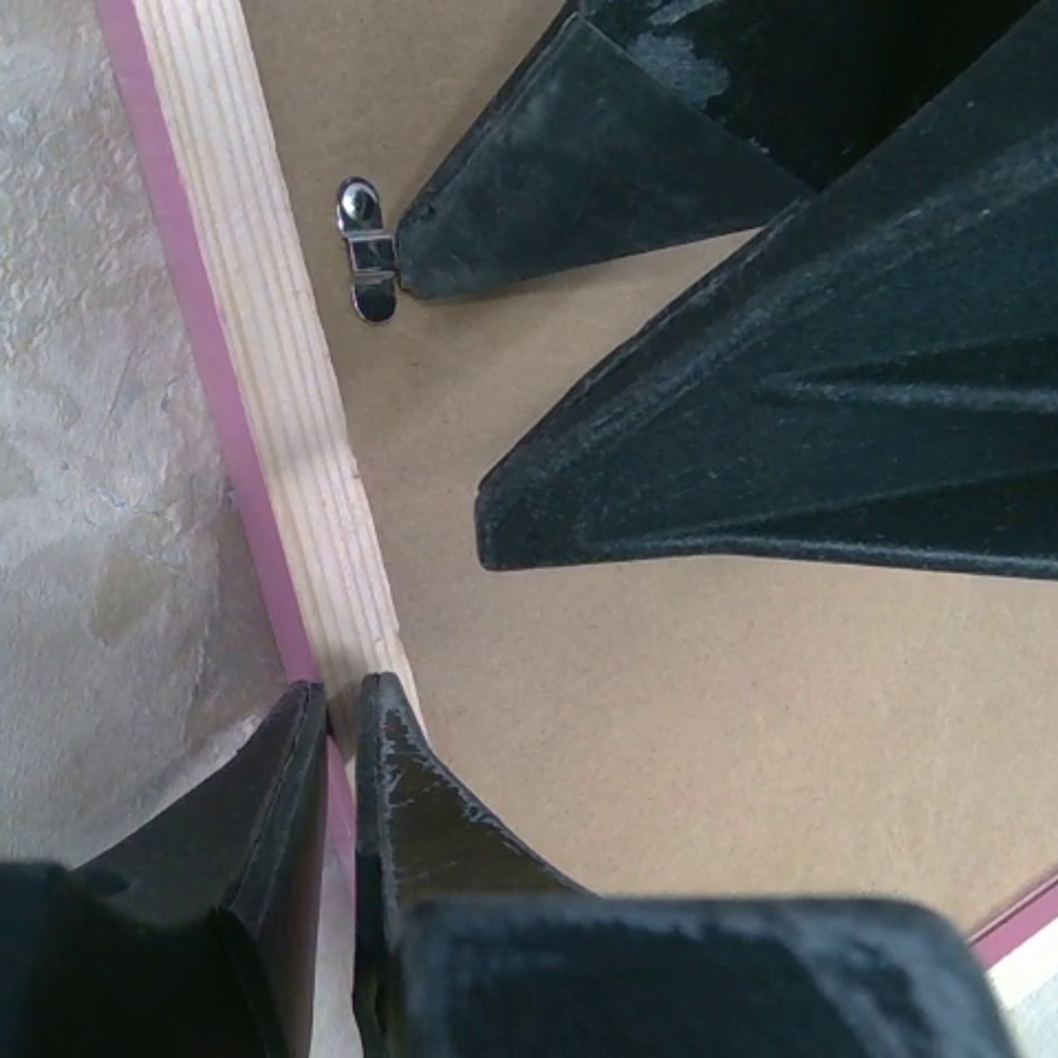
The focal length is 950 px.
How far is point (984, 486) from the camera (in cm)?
10.9
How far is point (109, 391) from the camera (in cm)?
14.8
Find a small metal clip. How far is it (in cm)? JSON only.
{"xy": [360, 208], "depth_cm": 15.8}
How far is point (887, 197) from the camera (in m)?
0.081
